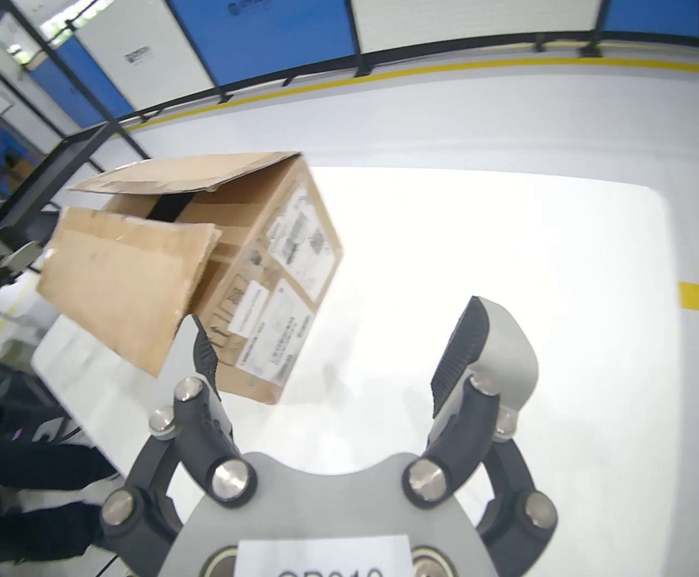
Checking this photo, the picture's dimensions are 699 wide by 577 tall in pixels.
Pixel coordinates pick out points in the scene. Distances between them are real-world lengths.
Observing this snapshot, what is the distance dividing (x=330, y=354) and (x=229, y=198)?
20.9 centimetres

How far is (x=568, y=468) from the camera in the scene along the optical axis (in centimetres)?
21.1

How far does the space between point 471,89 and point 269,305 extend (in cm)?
193.5

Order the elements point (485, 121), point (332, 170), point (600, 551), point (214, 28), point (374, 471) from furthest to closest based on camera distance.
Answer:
point (214, 28), point (485, 121), point (332, 170), point (600, 551), point (374, 471)

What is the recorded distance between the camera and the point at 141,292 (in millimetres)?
220

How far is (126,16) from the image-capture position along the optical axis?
1933mm

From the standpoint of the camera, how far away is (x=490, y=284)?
1.014ft

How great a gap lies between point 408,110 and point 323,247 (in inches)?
66.60

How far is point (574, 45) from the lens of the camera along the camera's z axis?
4.836ft

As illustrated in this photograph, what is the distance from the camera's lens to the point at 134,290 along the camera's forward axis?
0.736 ft

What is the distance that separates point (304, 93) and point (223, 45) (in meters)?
0.796

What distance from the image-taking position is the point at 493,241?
0.335 metres

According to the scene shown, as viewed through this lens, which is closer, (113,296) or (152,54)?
(113,296)

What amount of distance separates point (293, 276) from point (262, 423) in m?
0.178

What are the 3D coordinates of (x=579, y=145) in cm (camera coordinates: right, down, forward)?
(104.8, -61.9, 109.7)

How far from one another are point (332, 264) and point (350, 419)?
19.1 centimetres

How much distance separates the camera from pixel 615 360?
0.772 ft

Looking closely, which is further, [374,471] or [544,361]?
[544,361]

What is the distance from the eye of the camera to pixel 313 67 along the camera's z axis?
6.877 ft

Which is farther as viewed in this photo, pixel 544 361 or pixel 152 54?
pixel 152 54

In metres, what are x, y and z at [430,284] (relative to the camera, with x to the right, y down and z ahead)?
(0.108, 0.002, 0.332)

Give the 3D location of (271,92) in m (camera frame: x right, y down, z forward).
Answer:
(-0.648, -1.725, 2.308)

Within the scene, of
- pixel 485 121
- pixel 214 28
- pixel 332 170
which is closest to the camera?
pixel 332 170
